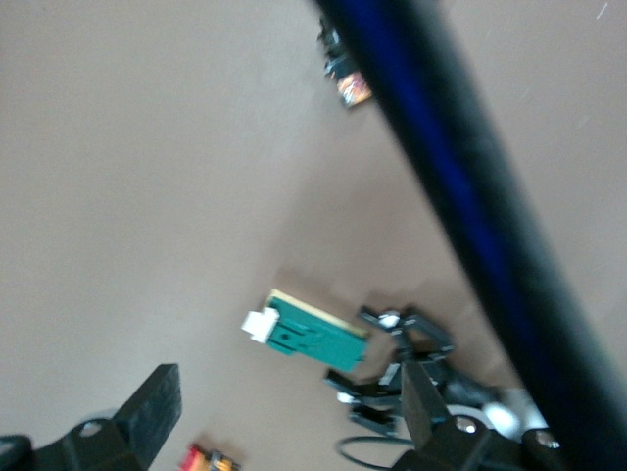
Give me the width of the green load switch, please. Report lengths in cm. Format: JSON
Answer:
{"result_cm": 5.0}
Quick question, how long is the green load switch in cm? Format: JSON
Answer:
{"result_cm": 12.5}
